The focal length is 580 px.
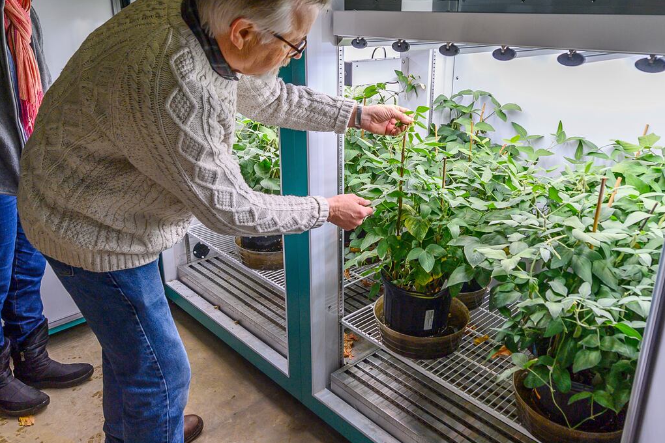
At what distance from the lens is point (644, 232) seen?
137cm

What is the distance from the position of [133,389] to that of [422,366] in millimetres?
919

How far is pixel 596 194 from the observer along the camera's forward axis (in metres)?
1.48

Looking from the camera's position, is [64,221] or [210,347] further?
[210,347]

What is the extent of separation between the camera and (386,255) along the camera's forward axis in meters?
1.80

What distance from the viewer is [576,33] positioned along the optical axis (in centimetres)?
105

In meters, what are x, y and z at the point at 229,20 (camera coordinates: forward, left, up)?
(1.02, 0.19, 0.36)

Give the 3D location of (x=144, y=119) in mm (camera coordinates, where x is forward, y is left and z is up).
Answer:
(1009, 339, 184)

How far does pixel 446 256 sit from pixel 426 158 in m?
0.35

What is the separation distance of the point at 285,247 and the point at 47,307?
124cm

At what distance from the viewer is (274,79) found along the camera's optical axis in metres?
1.42

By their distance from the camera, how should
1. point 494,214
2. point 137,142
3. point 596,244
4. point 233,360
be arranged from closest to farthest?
point 137,142 → point 596,244 → point 494,214 → point 233,360

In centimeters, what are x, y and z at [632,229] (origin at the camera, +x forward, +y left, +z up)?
(140, -69, -2)

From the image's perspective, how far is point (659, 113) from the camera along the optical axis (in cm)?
163

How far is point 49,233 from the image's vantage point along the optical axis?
1.22m

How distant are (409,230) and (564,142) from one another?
48 cm

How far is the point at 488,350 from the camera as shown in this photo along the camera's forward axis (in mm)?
1948

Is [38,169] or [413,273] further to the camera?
[413,273]

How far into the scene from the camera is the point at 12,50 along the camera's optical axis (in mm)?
1709

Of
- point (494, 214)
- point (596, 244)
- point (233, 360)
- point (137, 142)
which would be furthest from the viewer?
point (233, 360)

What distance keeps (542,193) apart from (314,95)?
0.64 m

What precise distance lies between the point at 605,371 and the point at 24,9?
1941 mm

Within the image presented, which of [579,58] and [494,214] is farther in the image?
[494,214]
